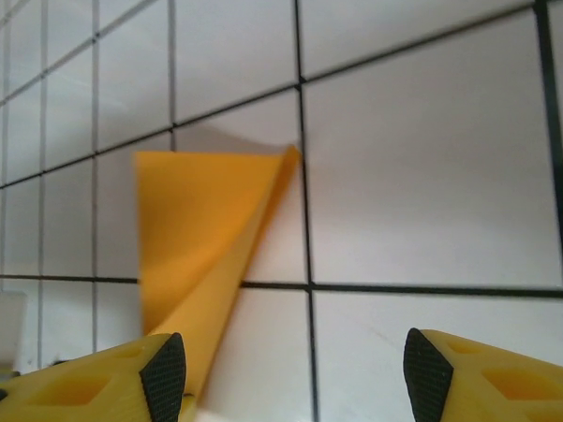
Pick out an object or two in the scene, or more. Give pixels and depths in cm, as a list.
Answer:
- paper (203, 221): 21.3 cm

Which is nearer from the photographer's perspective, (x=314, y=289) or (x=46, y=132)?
(x=314, y=289)

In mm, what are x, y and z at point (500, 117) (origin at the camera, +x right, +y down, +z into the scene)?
(79, -34, 132)

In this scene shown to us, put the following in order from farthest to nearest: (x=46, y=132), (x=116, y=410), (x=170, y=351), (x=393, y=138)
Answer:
(x=46, y=132) > (x=393, y=138) > (x=170, y=351) > (x=116, y=410)

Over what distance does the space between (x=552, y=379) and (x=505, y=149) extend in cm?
9.0

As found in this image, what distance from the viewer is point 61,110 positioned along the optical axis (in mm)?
342

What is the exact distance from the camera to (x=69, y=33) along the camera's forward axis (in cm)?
34.0

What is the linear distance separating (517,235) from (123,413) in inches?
5.11

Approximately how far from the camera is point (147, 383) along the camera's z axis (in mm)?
73

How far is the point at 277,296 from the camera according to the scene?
18.6 centimetres

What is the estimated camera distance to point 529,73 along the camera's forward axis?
0.127m

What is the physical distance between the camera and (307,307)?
176 millimetres

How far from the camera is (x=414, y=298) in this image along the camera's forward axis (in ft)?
0.481

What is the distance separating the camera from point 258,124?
0.200 m

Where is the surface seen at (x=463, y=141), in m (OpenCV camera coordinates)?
(0.069, -0.026, 0.139)

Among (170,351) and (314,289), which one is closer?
(170,351)

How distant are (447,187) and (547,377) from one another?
8.8cm

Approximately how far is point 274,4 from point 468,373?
0.196m
